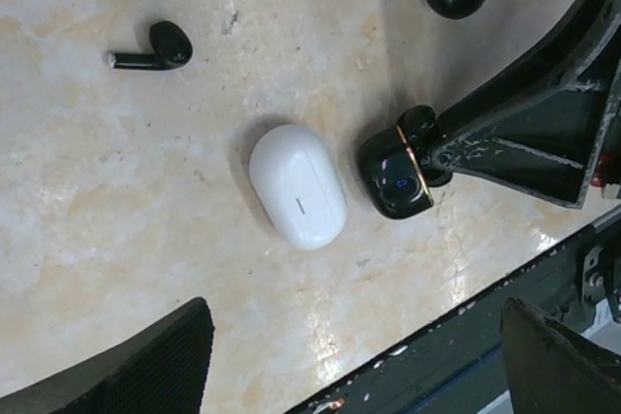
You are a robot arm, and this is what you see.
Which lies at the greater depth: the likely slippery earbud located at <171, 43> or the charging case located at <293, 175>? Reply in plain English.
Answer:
Seen from the camera, of the likely slippery earbud located at <171, 43> and the charging case located at <293, 175> the further one is the charging case.
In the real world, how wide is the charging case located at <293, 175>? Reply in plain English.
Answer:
A grasp on the charging case located at <293, 175> requires a jaw opening of about 38 millimeters.
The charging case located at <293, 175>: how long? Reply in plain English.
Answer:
The length of the charging case located at <293, 175> is about 63 millimeters.
